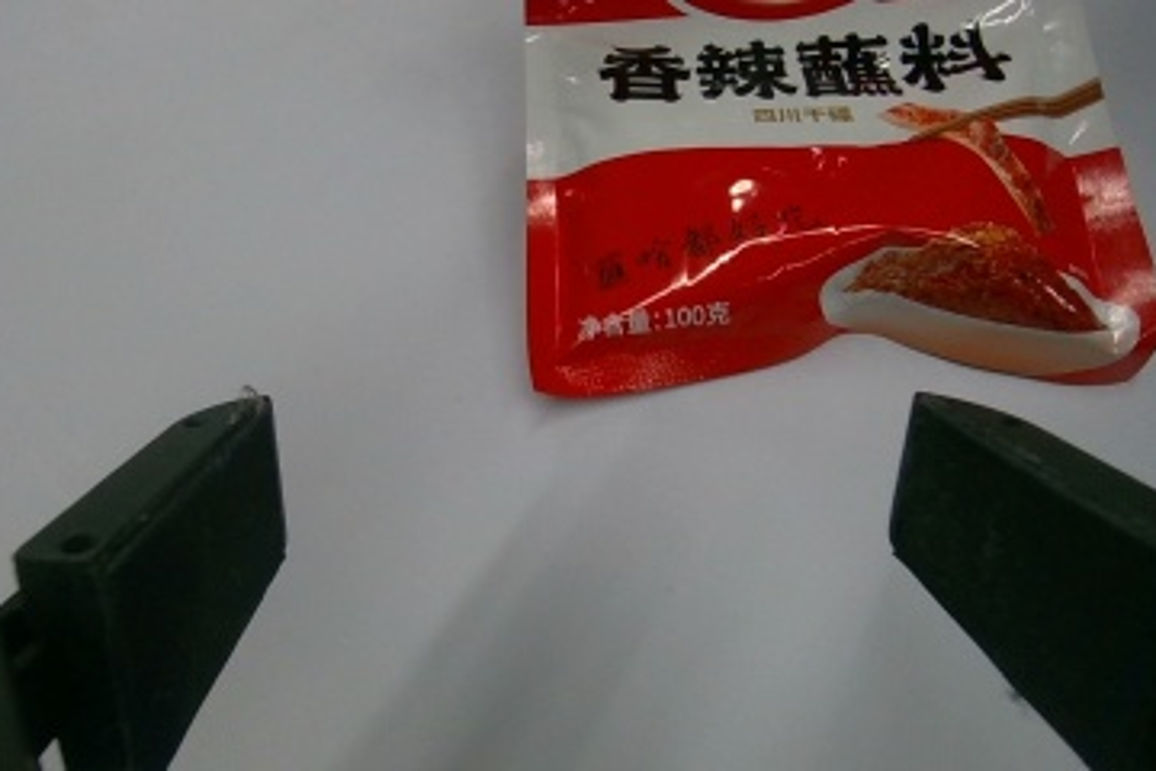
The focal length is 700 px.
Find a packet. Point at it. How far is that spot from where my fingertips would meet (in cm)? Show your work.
Where the fingertips would meet: pixel (571, 431), depth ≈ 11.4 cm
Packet: pixel (823, 194), depth ≈ 18.0 cm
Forward = object depth − fingertip depth = 18.0 − 11.4 = 6.6 cm
Right of the fingertips ≈ 7.1 cm
Down from the fingertips ≈ -5.7 cm
Distance = √(forward² + right² + down²) = √(6.6² + 7.1² + (-5.7)²) = 11.2 cm
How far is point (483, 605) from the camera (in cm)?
14.9
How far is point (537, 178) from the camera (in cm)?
19.3
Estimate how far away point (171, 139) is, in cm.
25.6
